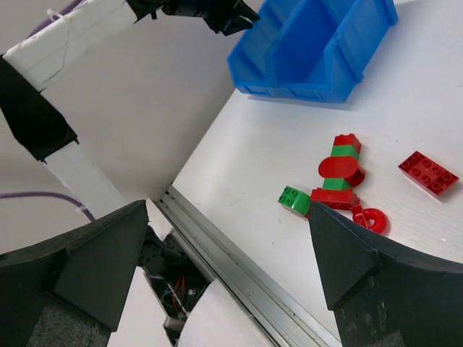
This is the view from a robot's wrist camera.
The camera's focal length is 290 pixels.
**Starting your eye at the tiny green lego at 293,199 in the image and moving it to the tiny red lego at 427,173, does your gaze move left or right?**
right

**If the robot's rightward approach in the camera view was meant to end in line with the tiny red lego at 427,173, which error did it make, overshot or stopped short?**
stopped short

